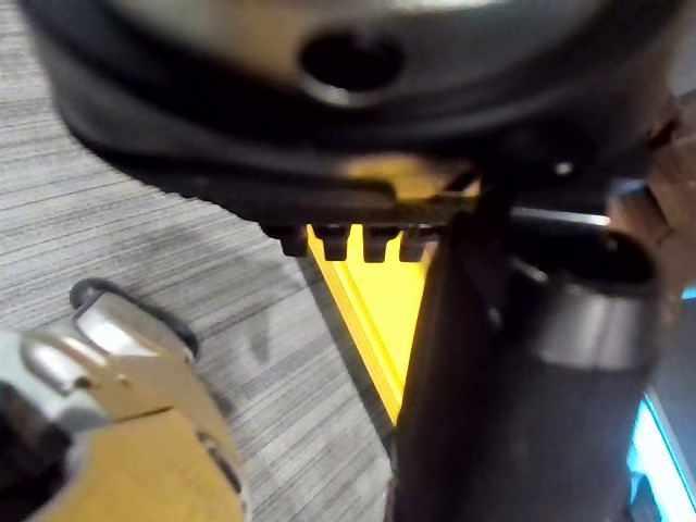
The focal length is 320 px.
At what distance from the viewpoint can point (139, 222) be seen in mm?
556

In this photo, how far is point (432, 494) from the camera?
0.061 metres

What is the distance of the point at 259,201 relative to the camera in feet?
0.212

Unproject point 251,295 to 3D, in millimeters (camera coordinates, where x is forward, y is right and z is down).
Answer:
(622, -210, 33)

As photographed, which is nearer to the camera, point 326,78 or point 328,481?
point 326,78

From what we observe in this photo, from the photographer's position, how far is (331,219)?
76 millimetres

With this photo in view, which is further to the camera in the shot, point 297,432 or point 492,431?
point 297,432

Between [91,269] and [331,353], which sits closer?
[91,269]

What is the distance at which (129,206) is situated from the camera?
555mm

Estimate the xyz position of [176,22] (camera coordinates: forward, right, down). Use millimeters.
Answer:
(39, -22, -31)

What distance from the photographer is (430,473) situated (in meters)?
0.061

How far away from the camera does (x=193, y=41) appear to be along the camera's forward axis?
4.1 centimetres

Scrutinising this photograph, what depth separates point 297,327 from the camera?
0.655 meters

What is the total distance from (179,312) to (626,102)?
2.016 ft

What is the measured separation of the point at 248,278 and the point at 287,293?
81 millimetres

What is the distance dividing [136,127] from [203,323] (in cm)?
57.6

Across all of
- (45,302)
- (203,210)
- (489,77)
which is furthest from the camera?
(203,210)

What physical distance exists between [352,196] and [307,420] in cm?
65.0

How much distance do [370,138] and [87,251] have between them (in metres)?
0.631

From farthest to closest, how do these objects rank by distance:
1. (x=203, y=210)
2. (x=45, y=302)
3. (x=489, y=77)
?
(x=203, y=210) → (x=45, y=302) → (x=489, y=77)

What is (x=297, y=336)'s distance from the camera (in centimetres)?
65.2

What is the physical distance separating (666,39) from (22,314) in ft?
2.207

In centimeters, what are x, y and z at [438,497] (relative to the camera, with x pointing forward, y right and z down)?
(6.0, 1.4, 4.0)
